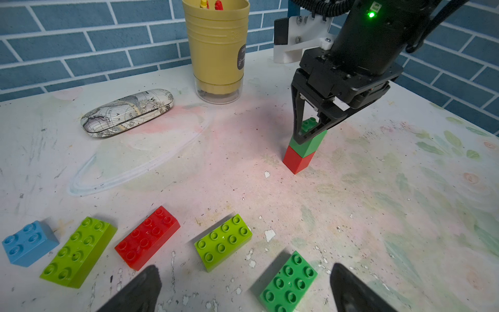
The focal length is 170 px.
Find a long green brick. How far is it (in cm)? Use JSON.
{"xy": [287, 283], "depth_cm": 18.7}
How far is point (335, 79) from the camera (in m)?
0.148
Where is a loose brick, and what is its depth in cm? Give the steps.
Position in the image: (147, 237)
Edge pixels: (137, 227), (159, 249)
Apparent size = sqrt((159 - 137)**2 + (249 - 227)**2) = 31 px
True size ~ 3.6 cm
Depth = focal length * true size / apparent size = 170 * 3.6 / 31 = 19.7 cm
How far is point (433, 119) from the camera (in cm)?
42.8
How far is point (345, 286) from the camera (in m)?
0.078
